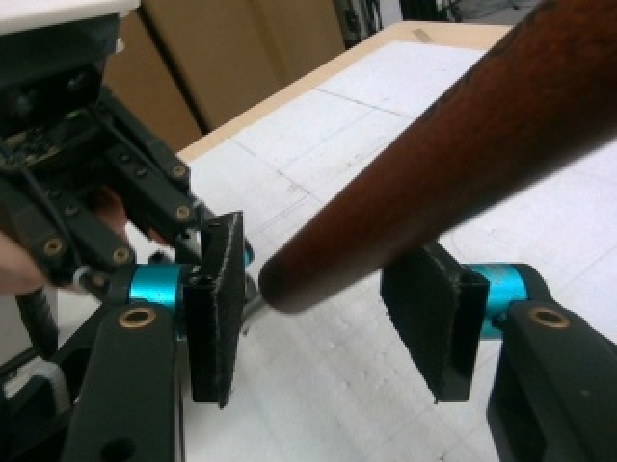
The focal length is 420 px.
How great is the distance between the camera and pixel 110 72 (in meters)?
1.64

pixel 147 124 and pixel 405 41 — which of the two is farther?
pixel 147 124

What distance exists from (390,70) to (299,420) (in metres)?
0.42

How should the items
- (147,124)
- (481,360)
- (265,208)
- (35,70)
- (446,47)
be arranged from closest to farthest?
1. (35,70)
2. (481,360)
3. (265,208)
4. (446,47)
5. (147,124)

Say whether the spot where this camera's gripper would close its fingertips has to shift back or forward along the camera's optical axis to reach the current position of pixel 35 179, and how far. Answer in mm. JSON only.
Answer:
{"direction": "forward", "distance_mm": 26}

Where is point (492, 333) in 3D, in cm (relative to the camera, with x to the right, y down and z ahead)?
(3.6, 2.0, 8.5)

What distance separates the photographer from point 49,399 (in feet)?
0.21

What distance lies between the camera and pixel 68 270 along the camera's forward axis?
135 mm

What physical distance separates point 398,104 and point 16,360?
1.51 metres

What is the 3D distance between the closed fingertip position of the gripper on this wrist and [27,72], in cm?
11.6

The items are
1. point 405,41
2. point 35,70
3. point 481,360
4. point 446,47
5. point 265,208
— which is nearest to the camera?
point 35,70

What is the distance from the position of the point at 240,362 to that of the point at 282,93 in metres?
0.45

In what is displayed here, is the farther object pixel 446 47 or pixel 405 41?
pixel 405 41

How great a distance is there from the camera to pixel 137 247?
401 millimetres

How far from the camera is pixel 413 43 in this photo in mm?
540

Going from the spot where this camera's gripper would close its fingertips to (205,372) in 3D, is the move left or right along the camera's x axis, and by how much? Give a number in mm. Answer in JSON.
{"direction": "left", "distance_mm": 20}

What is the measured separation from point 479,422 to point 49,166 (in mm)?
212

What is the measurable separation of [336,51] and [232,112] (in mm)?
592

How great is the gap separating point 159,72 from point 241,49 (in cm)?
36.9

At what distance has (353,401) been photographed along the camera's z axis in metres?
0.22

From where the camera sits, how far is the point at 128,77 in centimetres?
168.4

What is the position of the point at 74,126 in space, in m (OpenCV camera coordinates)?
(-0.096, -0.043, 0.163)

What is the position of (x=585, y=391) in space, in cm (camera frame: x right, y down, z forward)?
(3.6, 2.1, 5.8)

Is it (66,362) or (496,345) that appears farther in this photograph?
(496,345)

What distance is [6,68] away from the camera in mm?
131

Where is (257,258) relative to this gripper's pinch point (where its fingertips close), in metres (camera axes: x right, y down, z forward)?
(-0.040, 0.016, 0.217)

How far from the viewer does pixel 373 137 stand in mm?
405
